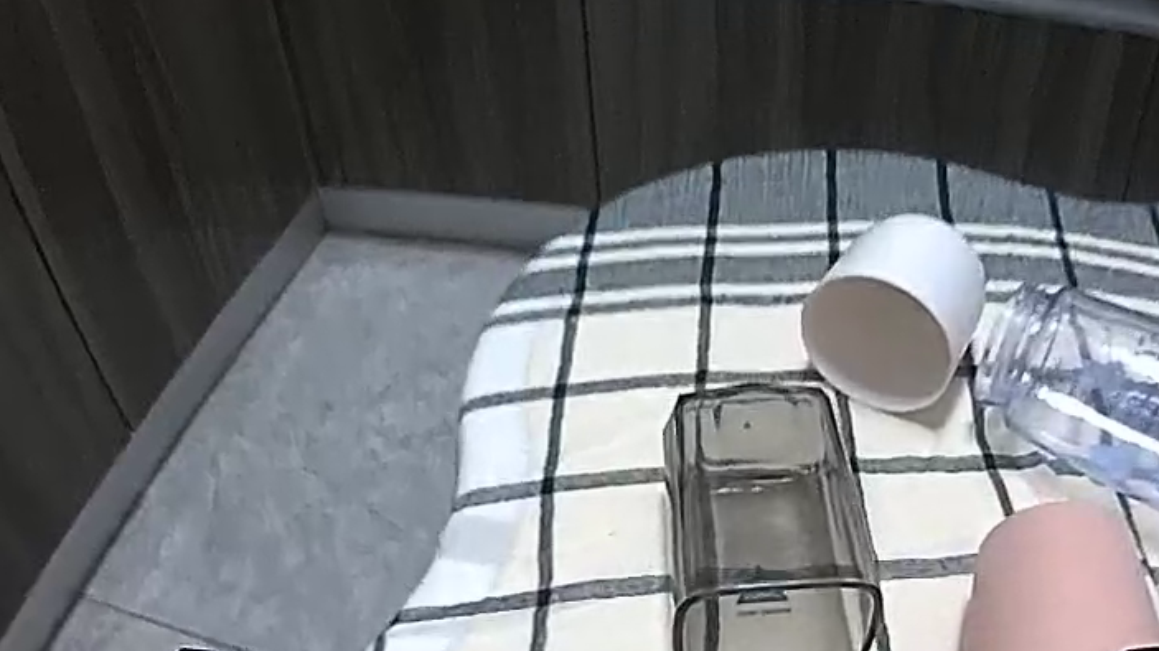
Operator: To get the smoky square cup at (765, 539) centred in the shot as soon as possible, should the camera turn right or left?
Robot: Right
Operator: One statement says the smoky square cup at (765, 539) is right of the image centre; another says it is left. Which should be rejected, the first or the second?
Robot: The second
